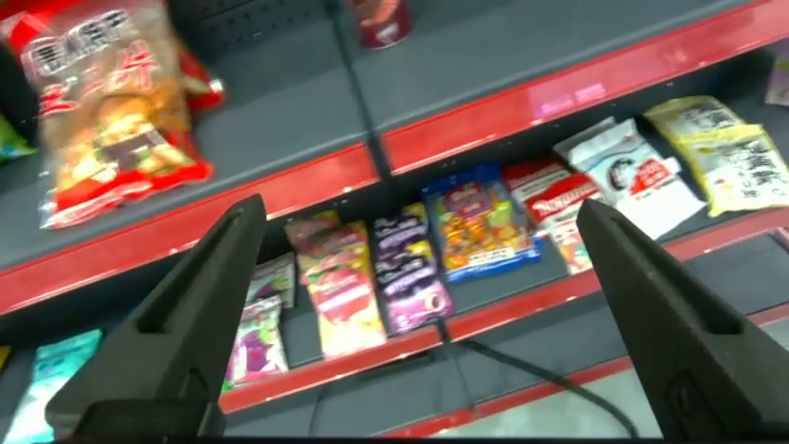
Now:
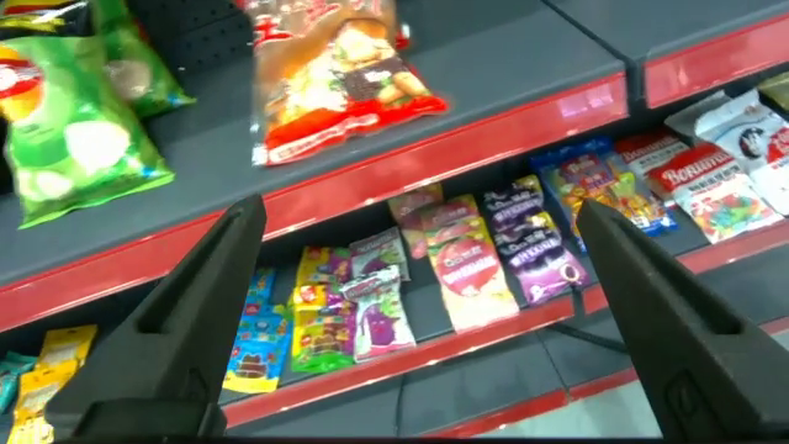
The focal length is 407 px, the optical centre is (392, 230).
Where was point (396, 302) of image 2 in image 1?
[272, 329]
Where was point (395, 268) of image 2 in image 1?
[277, 295]
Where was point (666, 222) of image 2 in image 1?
[531, 253]
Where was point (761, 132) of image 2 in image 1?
[631, 163]
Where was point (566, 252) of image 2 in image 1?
[436, 281]
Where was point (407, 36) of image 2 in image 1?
[219, 92]
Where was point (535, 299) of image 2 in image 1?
[400, 328]
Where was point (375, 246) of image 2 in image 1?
[271, 270]
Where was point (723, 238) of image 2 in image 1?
[581, 270]
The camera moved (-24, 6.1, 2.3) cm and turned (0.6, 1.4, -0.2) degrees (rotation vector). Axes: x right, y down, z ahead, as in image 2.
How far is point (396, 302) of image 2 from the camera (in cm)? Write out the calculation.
In image 1: (272, 329)
Lens distortion: small
With the camera's turn undone = (272, 329) rotated by (-0.6, -1.4, 0.2) degrees = (260, 334)
Parallax in x = 260 - 396 = -136 px
Pixels from centre = 260 - 392 = -132 px
Depth = (focal length * move right - pixels from centre * move ahead) / parallax = (407 * (-24) - (-132) * 2.3) / (-136) = (-9768 - (-303.6)) / (-136) = -9464.4 / (-136) = 69.6 cm
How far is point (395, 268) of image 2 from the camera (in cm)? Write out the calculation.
In image 1: (277, 295)
Lens distortion: small
With the camera's turn undone = (277, 295) rotated by (-0.6, -1.4, 0.2) degrees = (266, 299)
Parallax in x = 266 - 395 = -129 px
Pixels from centre = 266 - 392 = -126 px
Depth = (focal length * move right - pixels from centre * move ahead) / parallax = (407 * (-24) - (-126) * 2.3) / (-129) = (-9768 - (-289.8)) / (-129) = -9478.2 / (-129) = 73.5 cm
